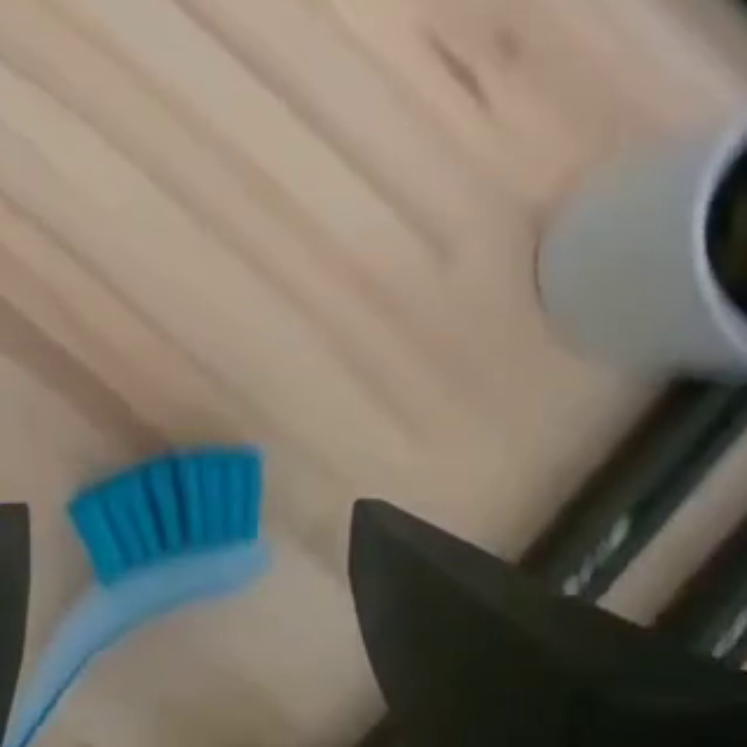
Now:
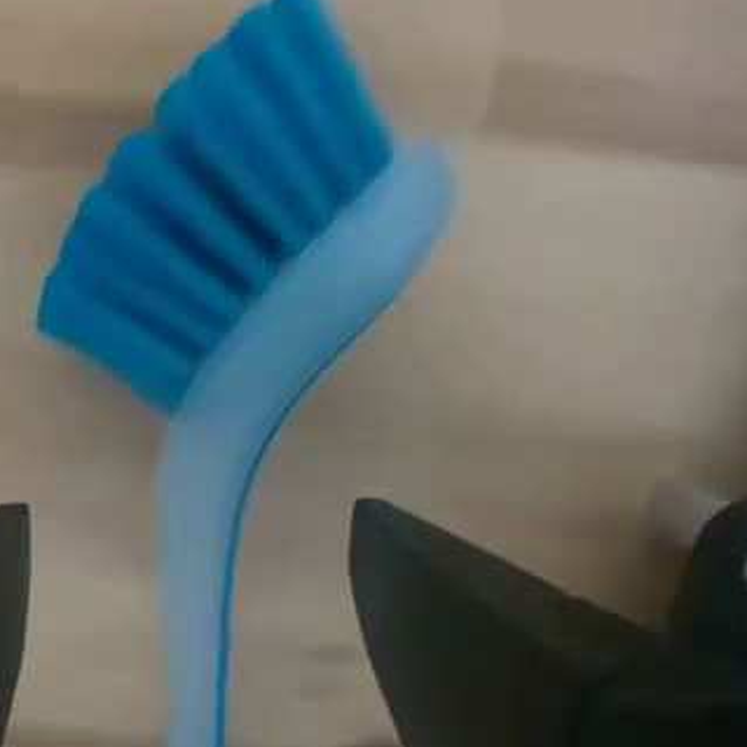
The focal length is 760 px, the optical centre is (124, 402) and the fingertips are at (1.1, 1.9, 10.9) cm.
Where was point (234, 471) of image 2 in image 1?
[111, 627]
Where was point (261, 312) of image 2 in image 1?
[167, 562]
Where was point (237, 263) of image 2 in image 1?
[169, 536]
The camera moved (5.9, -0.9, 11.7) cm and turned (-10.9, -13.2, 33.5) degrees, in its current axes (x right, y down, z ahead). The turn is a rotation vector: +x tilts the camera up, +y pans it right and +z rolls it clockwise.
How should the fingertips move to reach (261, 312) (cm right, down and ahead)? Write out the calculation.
In image 1: (167, 562)
Lens distortion: small
With the camera's turn undone = (167, 562) rotated by (10.9, 13.2, -33.5) degrees = (380, 324)
Disparity in x = 380 - 261 = 119 px
Pixels from centre = 380 - 124 = 256 px
Depth = (focal length * move right - pixels from centre * move ahead) / disparity = (760 * 5.9 - 256 * 11.7) / 119 = (4484 - 2995.2) / 119 = 1488.8 / 119 = 12.5 cm
Right of the camera = (x - centre x) * depth / focal length = (261 - 124) * 12.5 / 760 = 2.3 cm
Down from the camera = (y - centre y) * depth / focal length = (312 - 402) * 12.5 / 760 = -1.5 cm
From the fingertips = (right, down, depth) - fingertips = (2.3, -1.5, 12.5) - (1.1, 1.9, 10.9) = (1.2, -3.4, 1.6) cm
Between the fingers? no
